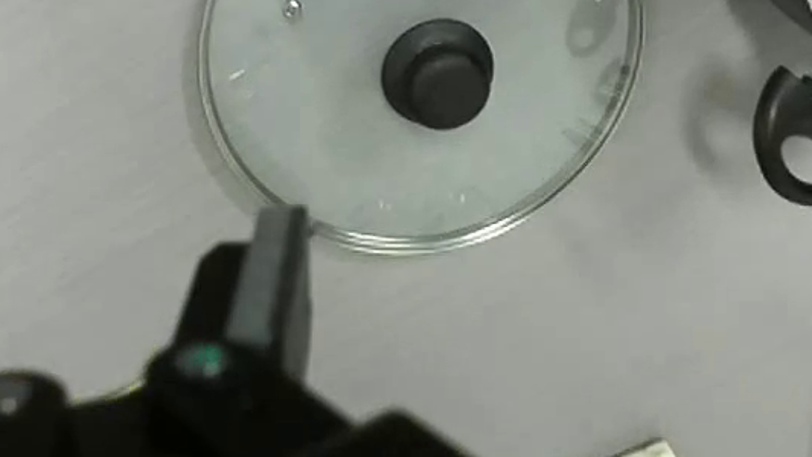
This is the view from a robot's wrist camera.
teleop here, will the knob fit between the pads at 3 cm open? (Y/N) N
